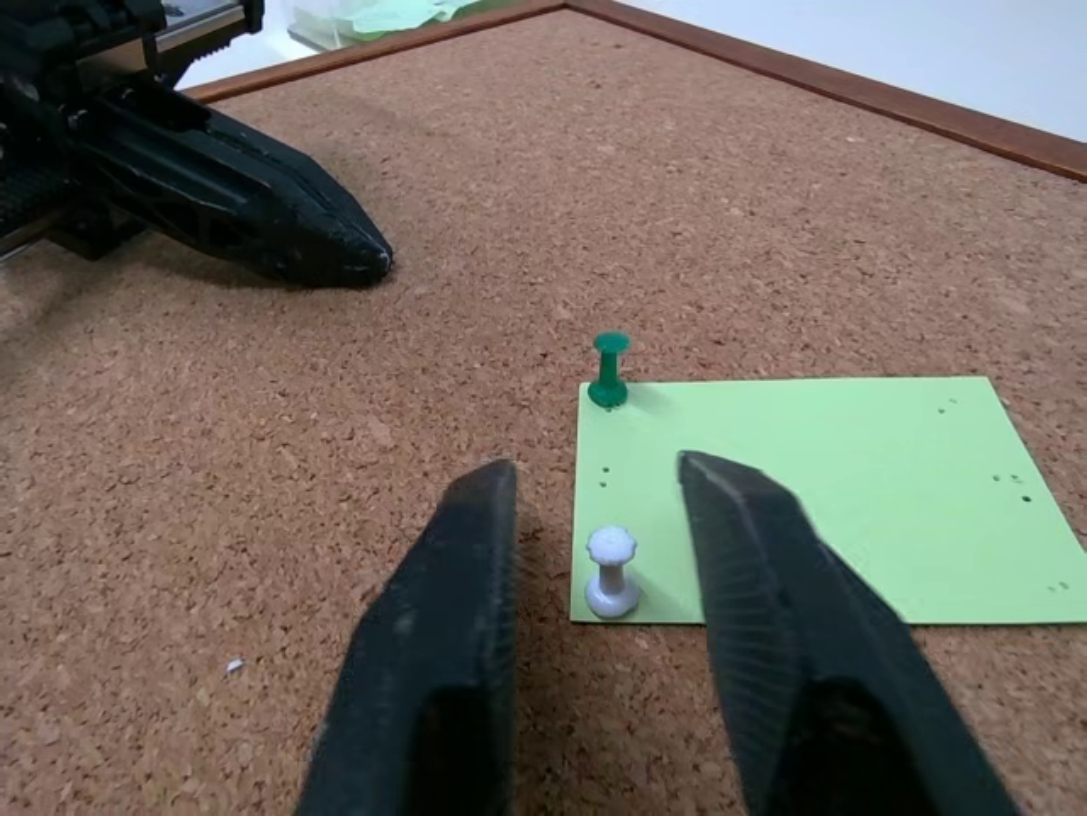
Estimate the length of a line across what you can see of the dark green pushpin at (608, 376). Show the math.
True span ≈ 1.4 cm
Endpoints: (608, 408), (610, 332)
Span in pixels = √((610 - 608)² + (408 - 332)²) = 76 px
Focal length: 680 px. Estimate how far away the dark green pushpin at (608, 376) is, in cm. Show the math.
Depth = focal length × true span / span in pixels = 680 × 1.4 / 76 = 12.5 cm
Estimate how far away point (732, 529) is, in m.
0.079
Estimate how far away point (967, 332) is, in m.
0.136
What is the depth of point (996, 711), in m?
0.086
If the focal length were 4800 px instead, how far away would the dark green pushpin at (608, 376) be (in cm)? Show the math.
Depth = focal length × true span / span in pixels = 4800 × 1.4 / 76 = 88.4 cm
